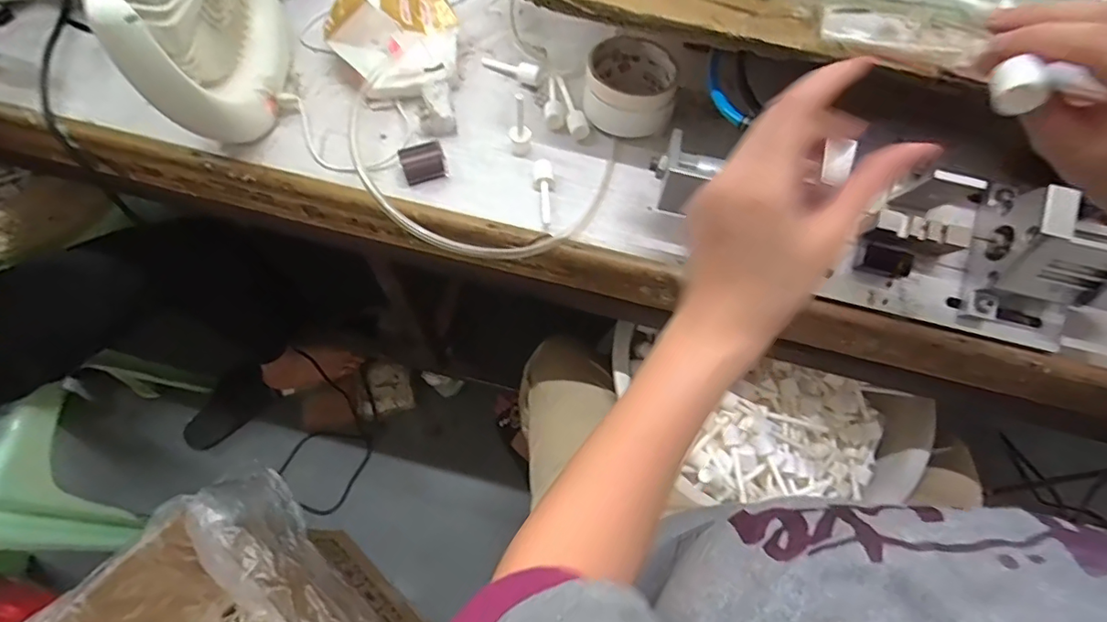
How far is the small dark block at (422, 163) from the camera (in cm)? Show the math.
Endpoints: (401, 169), (445, 156)
Real span ≈ 4.1 cm
Apparent span = √((445 − 401)² + (169 − 156)²) = 46 px
Focal length ≈ 530 px
Depth = focal length × real span ÷ apparent span = 530 × 4.1 ÷ 46 = 47.2 cm
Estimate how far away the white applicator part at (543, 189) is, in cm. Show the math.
Endpoints: (540, 159), (548, 229)
Real span ≈ 6.3 cm
Apparent span = √((548 − 540)² + (229 − 159)²) = 70 px
Depth = focal length × real span ÷ apparent span = 530 × 6.3 ÷ 70 = 47.7 cm
